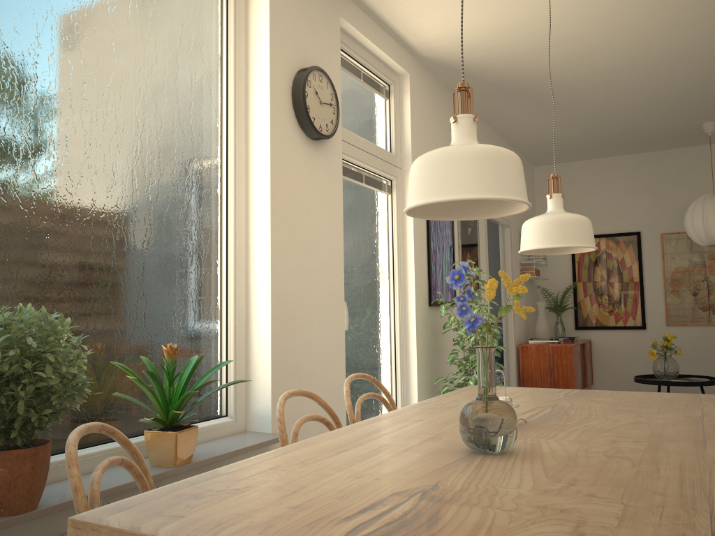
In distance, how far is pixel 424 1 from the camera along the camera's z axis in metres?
3.68

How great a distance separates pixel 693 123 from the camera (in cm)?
615

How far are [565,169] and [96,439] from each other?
676cm

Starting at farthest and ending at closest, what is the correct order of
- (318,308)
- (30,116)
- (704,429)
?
1. (318,308)
2. (30,116)
3. (704,429)

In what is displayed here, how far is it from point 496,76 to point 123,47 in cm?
326

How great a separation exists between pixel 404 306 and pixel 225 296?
69.3 inches

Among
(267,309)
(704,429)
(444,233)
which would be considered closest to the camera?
(704,429)

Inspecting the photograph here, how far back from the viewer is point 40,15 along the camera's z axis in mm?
2052

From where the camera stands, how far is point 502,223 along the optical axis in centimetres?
636

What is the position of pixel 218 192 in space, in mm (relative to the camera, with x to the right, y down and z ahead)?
(-624, -318, 2788)

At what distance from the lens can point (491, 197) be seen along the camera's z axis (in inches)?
40.0

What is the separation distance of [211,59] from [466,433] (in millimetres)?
2195

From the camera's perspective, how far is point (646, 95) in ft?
17.6

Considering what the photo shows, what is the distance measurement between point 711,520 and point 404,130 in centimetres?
378

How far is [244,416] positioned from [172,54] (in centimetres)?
160

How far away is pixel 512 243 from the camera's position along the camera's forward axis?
6.68m

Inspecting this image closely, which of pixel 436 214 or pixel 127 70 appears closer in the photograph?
pixel 436 214

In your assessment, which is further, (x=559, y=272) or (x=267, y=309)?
(x=559, y=272)

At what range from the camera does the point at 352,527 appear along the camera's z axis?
813mm

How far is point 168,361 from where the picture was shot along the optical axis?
2.21 m

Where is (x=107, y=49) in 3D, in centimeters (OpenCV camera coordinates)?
(-92, -79, 229)

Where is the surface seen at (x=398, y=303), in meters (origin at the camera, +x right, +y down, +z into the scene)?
(0.28, 0.28, 4.22)

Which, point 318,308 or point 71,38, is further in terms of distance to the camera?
point 318,308
